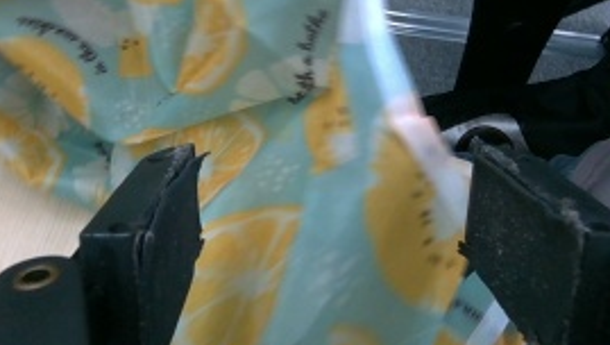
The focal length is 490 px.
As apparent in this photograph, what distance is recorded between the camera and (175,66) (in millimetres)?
203

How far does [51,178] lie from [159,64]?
78 millimetres

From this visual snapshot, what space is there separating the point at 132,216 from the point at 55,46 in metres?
0.154

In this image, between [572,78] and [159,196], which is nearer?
[159,196]

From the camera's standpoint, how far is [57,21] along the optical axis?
19.0 centimetres

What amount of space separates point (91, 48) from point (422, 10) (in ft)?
4.264

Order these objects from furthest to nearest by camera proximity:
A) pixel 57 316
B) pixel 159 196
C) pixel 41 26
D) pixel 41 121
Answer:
1. pixel 41 121
2. pixel 41 26
3. pixel 159 196
4. pixel 57 316

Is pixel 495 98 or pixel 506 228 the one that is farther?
pixel 495 98

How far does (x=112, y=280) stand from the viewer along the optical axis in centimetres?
7.0

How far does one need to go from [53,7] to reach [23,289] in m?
0.160

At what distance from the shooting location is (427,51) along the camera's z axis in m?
1.289

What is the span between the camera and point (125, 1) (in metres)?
0.185

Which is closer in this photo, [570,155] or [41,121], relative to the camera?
[41,121]

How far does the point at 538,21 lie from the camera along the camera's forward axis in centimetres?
38.8

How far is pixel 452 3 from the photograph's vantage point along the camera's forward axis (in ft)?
4.572

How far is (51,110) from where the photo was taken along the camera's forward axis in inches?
8.91

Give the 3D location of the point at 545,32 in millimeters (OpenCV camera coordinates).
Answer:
(196, -114, 397)

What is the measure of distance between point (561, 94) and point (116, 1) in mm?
371

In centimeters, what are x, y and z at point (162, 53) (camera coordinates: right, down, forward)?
(-5.9, -4.9, 19.8)

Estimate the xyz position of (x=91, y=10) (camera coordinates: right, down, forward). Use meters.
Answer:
(-0.084, -0.064, 0.188)

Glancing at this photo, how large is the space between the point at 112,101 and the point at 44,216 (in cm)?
7.0

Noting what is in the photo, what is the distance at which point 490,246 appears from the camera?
0.094m

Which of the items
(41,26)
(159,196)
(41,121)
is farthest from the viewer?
(41,121)
